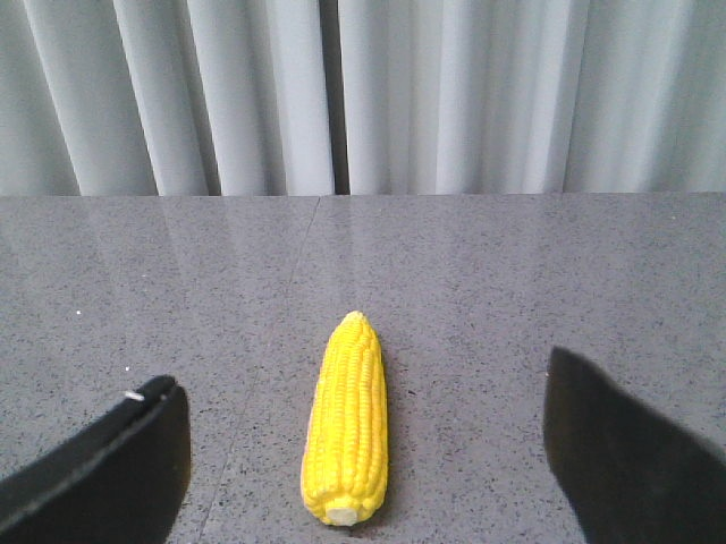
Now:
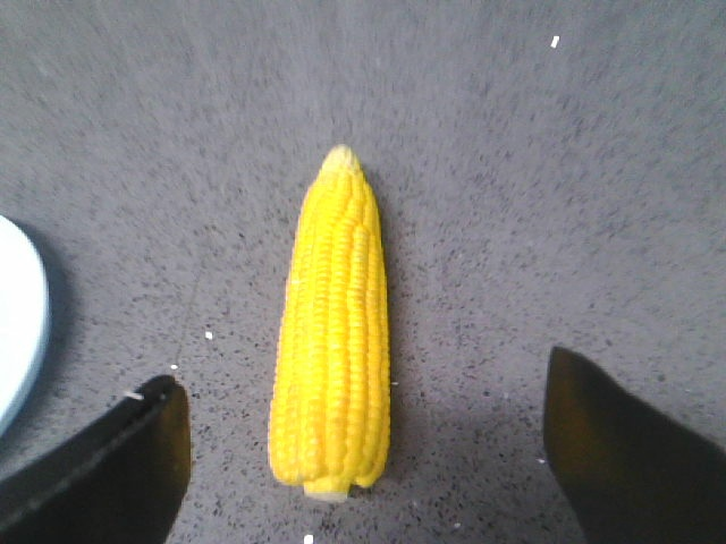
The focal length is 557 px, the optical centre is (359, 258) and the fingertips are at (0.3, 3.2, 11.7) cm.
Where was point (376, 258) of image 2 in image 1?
[378, 369]
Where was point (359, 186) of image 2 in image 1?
[367, 329]
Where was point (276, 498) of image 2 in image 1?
[301, 538]
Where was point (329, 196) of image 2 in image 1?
[347, 332]
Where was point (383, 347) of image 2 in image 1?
[383, 421]
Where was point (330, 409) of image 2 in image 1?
[347, 446]
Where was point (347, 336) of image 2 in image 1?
[358, 407]
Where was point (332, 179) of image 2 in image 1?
[349, 324]
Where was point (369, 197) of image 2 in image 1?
[374, 336]
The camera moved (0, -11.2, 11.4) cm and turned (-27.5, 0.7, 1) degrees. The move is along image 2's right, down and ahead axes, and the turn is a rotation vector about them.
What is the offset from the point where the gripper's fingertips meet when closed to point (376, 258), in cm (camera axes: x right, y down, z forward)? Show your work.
Match in image 1: (378, 369)
Lens distortion: small
Without the rotation = (378, 369) rotated by (27.5, -0.7, -1) degrees = (371, 96)
Disparity in y = 96 - 258 = -162 px
Pixels from centre = 96 - 258 = -162 px
Depth = (focal length * move down - pixels from centre * move ahead) / disparity = (557 * (-11.2) - (-162) * 11.4) / (-162) = (-6238.4 - (-1846.8)) / (-162) = -4391.6 / (-162) = 27.1 cm
Right of the camera = (x - centre x) * depth / focal length = (376 - 359) * 27.1 / 557 = 0.8 cm
Down from the camera = (y - centre y) * depth / focal length = (258 - 258) * 27.1 / 557 = 0.0 cm
Offset = (right, down, depth) - fingertips = (0.8, 0.0, 27.1) - (0.3, 3.2, 11.7) = (0.5, -3.2, 15.4) cm
Between the fingers? no
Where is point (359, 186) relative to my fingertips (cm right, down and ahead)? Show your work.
Match in image 1: (367, 329)
Lens distortion: small
Without the rotation = (367, 329) rotated by (27.5, -0.7, -1) degrees = (359, 53)
Disparity in y = 53 - 186 = -133 px
Pixels from centre = 53 - 258 = -205 px
Depth = (focal length * move down - pixels from centre * move ahead) / disparity = (557 * (-11.2) - (-205) * 11.4) / (-133) = (-6238.4 - (-2337)) / (-133) = -3901.4 / (-133) = 29.3 cm
Right of the camera = (x - centre x) * depth / focal length = (359 - 359) * 29.3 / 557 = 0.0 cm
Down from the camera = (y - centre y) * depth / focal length = (186 - 258) * 29.3 / 557 = -3.8 cm
Offset = (right, down, depth) - fingertips = (0.0, -3.8, 29.3) - (0.3, 3.2, 11.7) = (-0.3, -7.0, 17.6) cm
Between the fingers? no
